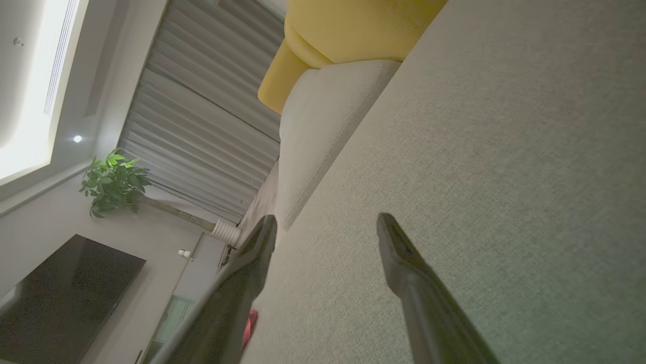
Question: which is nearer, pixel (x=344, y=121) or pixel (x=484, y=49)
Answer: Pixel (x=484, y=49).

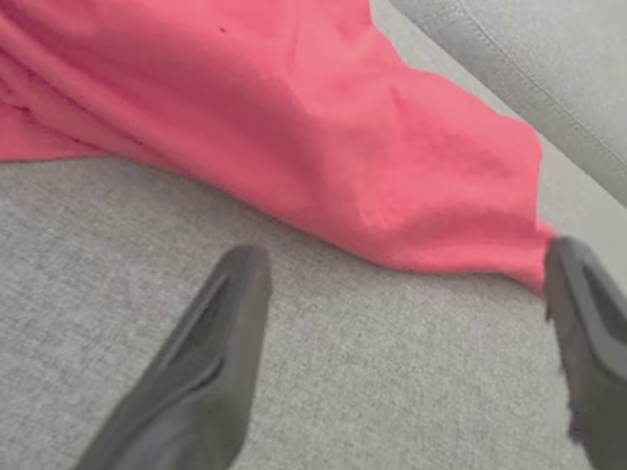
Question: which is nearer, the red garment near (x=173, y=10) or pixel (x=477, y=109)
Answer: The red garment near (x=173, y=10).

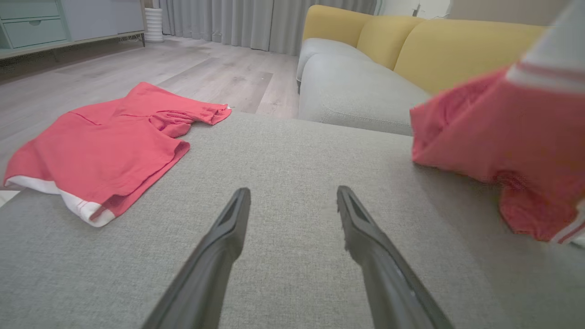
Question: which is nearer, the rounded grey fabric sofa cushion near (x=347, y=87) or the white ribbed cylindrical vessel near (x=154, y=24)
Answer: The rounded grey fabric sofa cushion.

